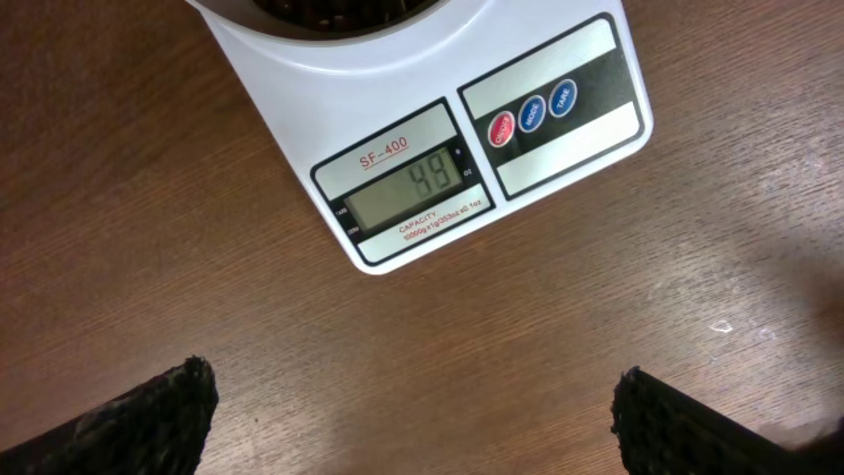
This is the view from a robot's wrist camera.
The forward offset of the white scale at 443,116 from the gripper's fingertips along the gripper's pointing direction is 5 in.
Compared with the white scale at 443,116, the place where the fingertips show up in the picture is lower.
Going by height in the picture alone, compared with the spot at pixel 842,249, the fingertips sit lower.
